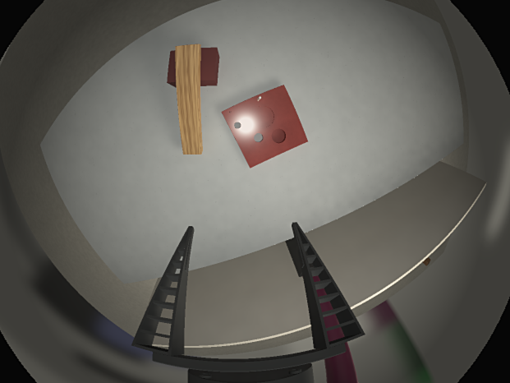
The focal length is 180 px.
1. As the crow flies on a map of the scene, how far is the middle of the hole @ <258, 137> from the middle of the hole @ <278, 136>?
4.7 centimetres
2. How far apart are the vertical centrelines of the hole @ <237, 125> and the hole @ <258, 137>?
5.5 centimetres
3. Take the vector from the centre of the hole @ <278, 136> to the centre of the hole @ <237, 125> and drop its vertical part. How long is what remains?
9.7 centimetres
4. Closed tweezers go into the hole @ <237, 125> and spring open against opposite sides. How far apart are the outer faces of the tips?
1.5 centimetres
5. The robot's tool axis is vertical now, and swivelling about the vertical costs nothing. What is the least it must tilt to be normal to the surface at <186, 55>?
21°
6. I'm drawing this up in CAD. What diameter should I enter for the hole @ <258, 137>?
2.1 centimetres
